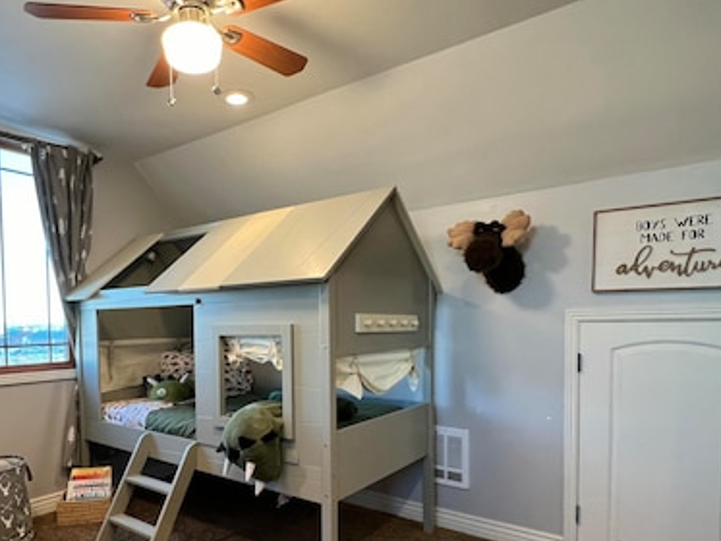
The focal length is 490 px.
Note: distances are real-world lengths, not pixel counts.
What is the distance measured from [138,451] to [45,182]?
1915 mm

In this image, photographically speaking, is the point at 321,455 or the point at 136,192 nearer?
the point at 321,455

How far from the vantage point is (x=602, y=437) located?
8.91 ft

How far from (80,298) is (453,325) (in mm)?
2499

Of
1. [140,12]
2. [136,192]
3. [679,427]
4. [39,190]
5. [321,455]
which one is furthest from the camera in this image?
[136,192]

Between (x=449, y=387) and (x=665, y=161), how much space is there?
1580 millimetres

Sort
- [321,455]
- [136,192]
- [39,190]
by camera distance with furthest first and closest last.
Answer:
1. [136,192]
2. [39,190]
3. [321,455]

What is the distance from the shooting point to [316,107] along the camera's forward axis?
301cm

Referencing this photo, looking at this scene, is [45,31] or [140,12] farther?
[45,31]

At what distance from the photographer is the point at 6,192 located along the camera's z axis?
9.94 feet

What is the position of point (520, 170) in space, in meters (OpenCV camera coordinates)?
(0.83, -0.51, 2.96)

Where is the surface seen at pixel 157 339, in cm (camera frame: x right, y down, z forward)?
(-170, 58, 381)

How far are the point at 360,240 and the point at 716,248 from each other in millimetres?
1617

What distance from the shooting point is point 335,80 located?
2.77 metres

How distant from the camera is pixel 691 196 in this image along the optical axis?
2654 mm

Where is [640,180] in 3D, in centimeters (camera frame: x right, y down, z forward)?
(134, -40, 276)

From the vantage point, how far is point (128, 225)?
3.75 metres

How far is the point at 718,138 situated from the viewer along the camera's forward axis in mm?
2563

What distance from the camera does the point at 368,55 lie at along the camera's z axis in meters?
2.55

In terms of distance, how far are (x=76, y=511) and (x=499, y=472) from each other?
266 centimetres

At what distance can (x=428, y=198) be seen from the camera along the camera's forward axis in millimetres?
3249

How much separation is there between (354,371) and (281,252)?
70cm

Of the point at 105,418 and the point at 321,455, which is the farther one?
the point at 105,418
